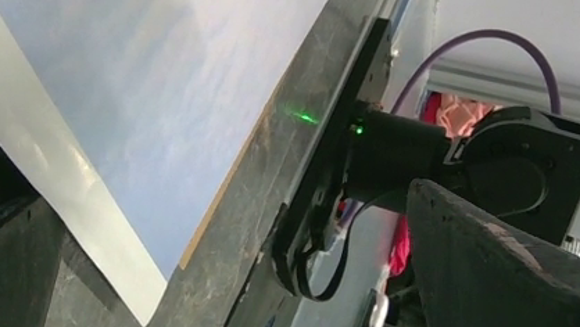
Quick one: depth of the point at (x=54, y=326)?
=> approximately 16.7 cm
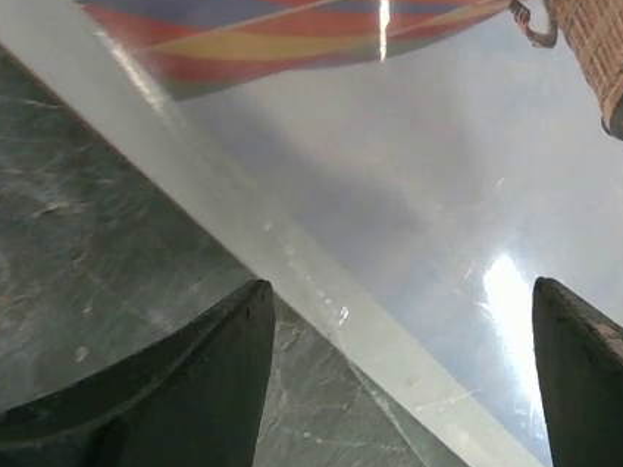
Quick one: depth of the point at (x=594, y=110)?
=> approximately 18.1 cm
